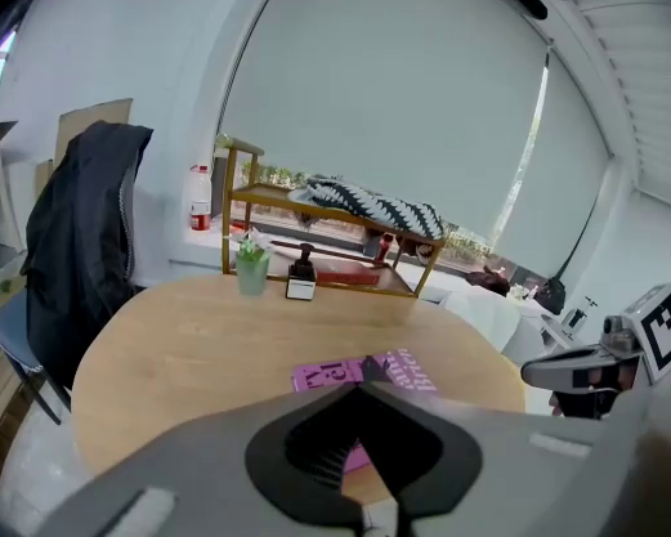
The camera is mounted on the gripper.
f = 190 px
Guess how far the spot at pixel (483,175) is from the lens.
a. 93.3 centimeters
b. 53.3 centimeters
a.
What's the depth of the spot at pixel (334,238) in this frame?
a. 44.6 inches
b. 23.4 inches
a.
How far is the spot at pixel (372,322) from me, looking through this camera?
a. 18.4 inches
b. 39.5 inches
a.
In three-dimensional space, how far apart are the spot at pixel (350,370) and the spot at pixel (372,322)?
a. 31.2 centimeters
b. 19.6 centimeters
b.
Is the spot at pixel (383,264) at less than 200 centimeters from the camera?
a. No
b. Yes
b.
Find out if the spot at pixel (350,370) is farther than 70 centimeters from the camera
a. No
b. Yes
a.
